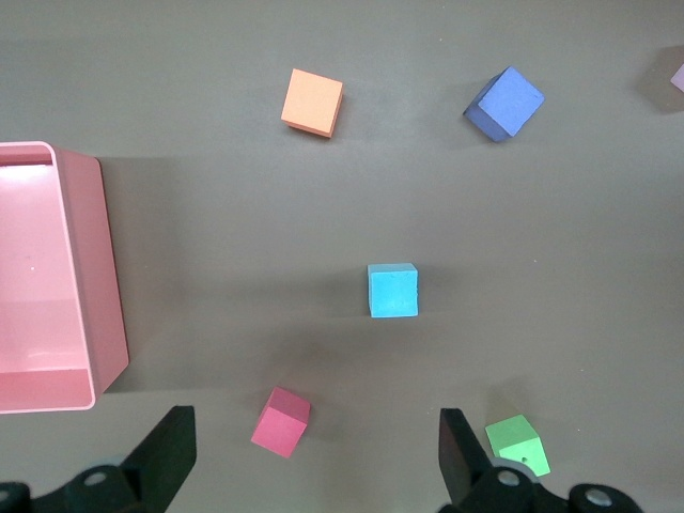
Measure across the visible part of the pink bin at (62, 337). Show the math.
Physical size ≈ 31.2 cm
Edge pixels: (64, 151), (64, 409)
Apparent size = 409 - 151 = 258 px
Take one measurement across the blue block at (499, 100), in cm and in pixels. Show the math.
Physical size ≈ 6.3 cm
Edge pixels: (485, 88), (524, 122)
Apparent size = √((524 - 485)² + (122 - 88)²) = 52 px
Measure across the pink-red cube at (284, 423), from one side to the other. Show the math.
Physical size ≈ 6.1 cm
Edge pixels: (262, 412), (302, 432)
Apparent size = √((302 - 262)² + (432 - 412)²) = 45 px
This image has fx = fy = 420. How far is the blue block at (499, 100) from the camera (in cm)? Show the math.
Depth = focal length × physical size / apparent size = 420 × 6.3 / 52 = 50.9 cm
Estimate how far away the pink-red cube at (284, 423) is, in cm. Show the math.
Depth = focal length × physical size / apparent size = 420 × 6.1 / 45 = 56.9 cm
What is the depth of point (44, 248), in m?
0.567
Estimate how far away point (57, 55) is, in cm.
52.7
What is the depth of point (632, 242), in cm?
58.2
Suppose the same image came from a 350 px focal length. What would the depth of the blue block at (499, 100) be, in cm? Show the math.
Depth = focal length × physical size / apparent size = 350 × 6.3 / 52 = 42.4 cm
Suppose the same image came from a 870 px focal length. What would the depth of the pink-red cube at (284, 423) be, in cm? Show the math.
Depth = focal length × physical size / apparent size = 870 × 6.1 / 45 = 117.9 cm
